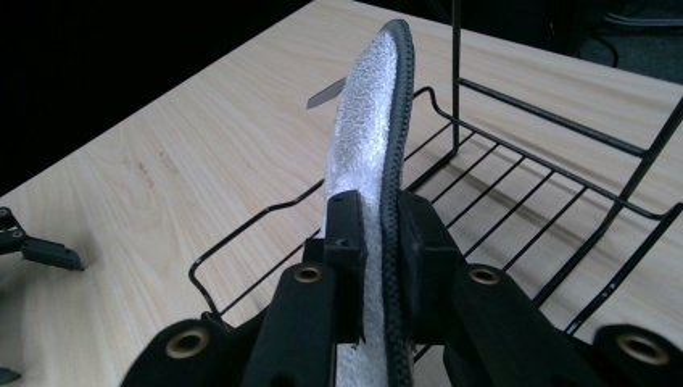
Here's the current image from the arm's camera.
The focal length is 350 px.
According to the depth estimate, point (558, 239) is 20.0cm from the camera.
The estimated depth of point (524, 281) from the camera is 19.1cm.
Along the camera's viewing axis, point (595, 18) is 121.8cm out.
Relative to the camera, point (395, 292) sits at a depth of 8.4cm.
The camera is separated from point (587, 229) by 19.8cm.
